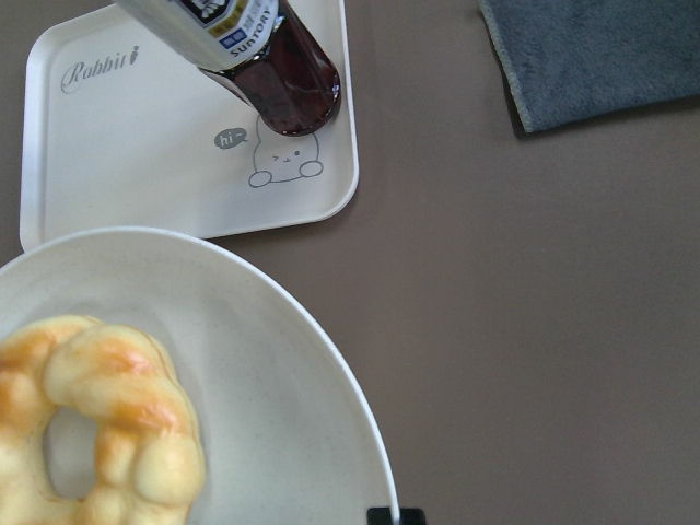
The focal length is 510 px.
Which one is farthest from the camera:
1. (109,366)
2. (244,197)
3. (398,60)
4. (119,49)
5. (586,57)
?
(119,49)

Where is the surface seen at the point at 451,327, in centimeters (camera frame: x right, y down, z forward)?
(6.3, 4.2, 31.8)

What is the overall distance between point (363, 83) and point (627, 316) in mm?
229

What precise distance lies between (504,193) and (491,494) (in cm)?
18.2

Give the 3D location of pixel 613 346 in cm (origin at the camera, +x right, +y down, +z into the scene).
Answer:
(14.9, 4.8, 28.7)

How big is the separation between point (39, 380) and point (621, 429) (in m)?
0.285

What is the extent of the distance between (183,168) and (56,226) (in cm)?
13.4

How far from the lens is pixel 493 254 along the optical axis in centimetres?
31.6

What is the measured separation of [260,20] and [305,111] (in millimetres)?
92

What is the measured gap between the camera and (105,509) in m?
0.165

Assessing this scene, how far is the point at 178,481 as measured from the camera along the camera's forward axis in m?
0.168

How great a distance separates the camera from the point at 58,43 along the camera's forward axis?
1.530 feet

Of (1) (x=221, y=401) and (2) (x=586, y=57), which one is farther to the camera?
(2) (x=586, y=57)

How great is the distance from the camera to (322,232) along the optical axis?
35.6cm

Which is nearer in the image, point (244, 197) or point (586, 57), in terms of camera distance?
point (586, 57)

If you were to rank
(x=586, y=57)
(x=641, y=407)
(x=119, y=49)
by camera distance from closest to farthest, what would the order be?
(x=641, y=407) < (x=586, y=57) < (x=119, y=49)

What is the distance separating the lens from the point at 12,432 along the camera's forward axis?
0.593 ft

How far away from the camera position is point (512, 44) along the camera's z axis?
32.6cm

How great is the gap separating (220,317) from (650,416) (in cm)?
24.0

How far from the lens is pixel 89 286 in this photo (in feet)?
0.625

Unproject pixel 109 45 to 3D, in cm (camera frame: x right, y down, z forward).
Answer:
(-21.4, -19.1, 44.7)

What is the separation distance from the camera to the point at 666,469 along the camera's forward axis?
27.0 cm

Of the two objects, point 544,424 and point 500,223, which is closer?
point 544,424
